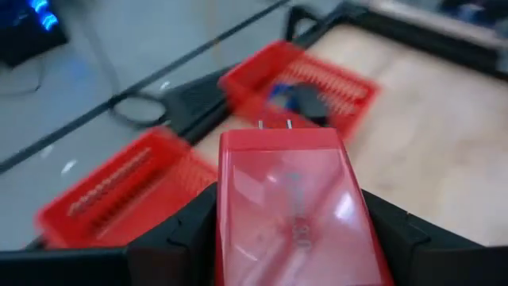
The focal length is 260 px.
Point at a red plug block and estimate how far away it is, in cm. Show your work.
Pixel: (294, 207)
Edges: (218, 206), (366, 206)
Size in pixels = 366 − 218 = 148 px
Real size ≈ 4.6 cm
Distance = focal length × real size / size in pixels = 260 × 4.6 / 148 = 8.1 cm
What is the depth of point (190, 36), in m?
2.043
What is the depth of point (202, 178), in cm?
25.5
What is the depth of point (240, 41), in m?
1.987
